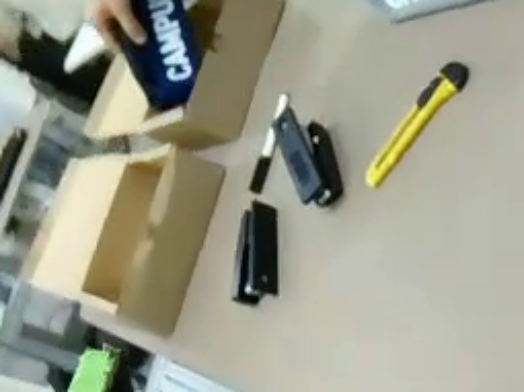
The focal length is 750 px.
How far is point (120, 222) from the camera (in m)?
1.13
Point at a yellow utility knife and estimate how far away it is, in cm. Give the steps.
Pixel: (451, 79)
Opposite edges: (366, 178), (463, 64)
Size in the image = √((463 - 366)² + (178 - 64)²) = 150 px
Actual size ≈ 14.5 cm
Depth = focal length · actual size / size in the image = 750 · 14.5 / 150 = 72.5 cm
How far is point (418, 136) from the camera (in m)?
0.70
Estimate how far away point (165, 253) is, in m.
0.97
